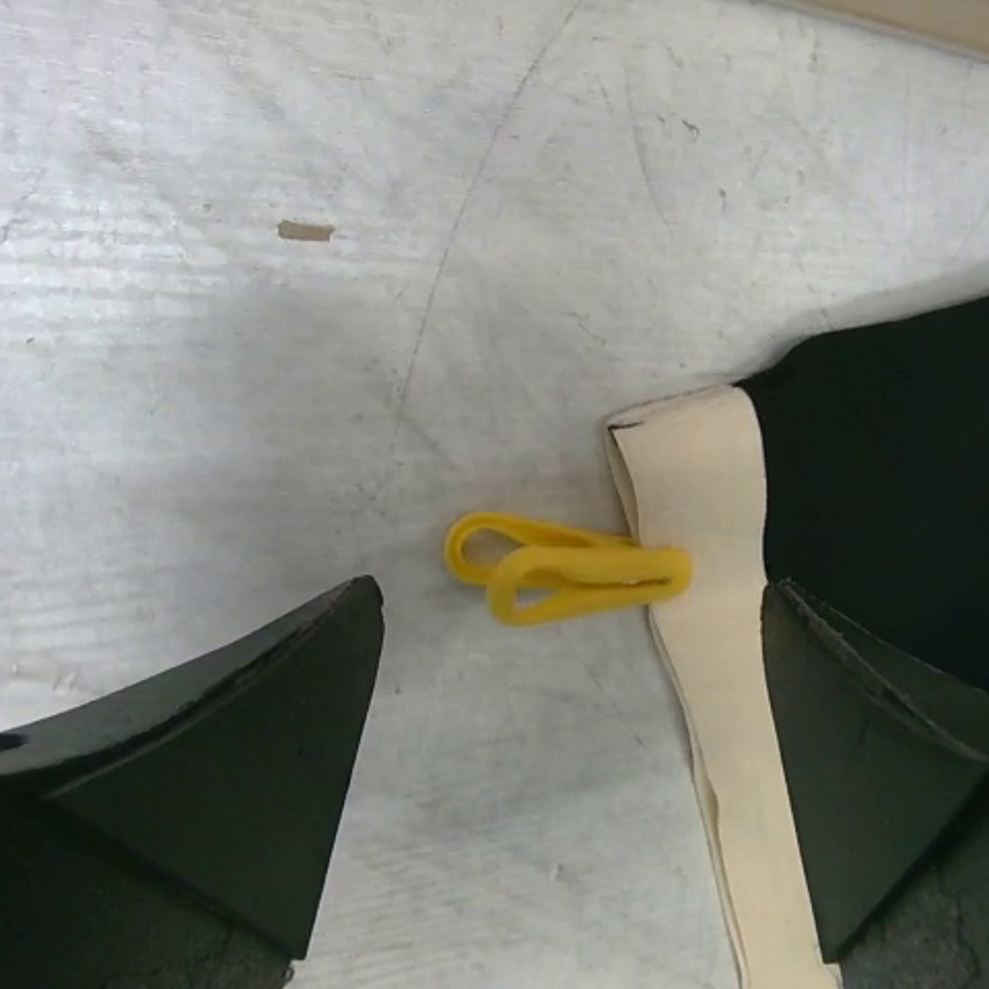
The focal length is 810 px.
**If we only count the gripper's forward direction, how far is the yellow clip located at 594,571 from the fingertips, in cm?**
2.4cm.

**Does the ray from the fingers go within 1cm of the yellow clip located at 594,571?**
No.

